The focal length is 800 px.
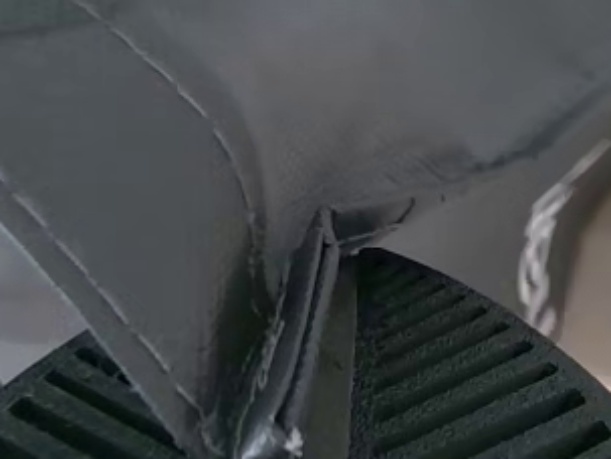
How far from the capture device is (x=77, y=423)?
3.30 inches

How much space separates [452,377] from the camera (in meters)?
0.090

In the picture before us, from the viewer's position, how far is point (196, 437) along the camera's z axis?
0.273 feet

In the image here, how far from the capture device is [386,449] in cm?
8.1

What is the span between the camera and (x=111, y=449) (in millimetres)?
82

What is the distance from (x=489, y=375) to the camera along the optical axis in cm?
8.8

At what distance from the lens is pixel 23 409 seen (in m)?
0.087
